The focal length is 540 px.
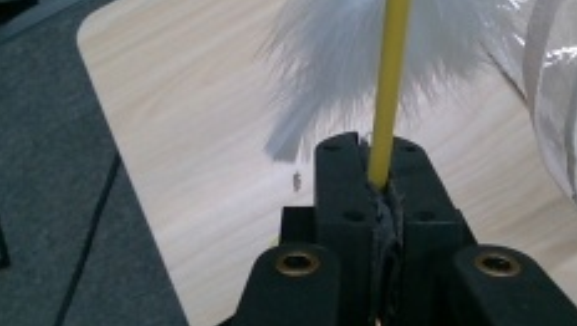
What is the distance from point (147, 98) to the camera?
437 millimetres

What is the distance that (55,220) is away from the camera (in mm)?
1124

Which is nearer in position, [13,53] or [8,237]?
[8,237]

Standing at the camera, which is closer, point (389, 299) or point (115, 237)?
point (389, 299)

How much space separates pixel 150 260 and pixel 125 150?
67.8cm

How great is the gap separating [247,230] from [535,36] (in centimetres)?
22.8

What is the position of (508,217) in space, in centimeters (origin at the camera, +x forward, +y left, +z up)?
(35.8, -14.9, -3.7)

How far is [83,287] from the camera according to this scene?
1.07 metres

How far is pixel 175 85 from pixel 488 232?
10.29 inches

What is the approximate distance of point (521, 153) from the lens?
1.208 ft

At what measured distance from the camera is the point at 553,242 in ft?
1.14

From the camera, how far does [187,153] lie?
1.367 feet

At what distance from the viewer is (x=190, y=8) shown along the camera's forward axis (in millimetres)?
453

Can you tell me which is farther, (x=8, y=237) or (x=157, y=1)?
(x=8, y=237)

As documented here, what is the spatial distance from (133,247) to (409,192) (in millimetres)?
1047

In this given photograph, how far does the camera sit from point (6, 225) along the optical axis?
1.14 meters

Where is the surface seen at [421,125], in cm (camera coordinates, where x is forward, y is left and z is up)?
(38.7, -9.7, 2.7)

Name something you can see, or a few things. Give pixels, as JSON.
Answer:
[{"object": "thin yellow wand", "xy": [394, 16]}]
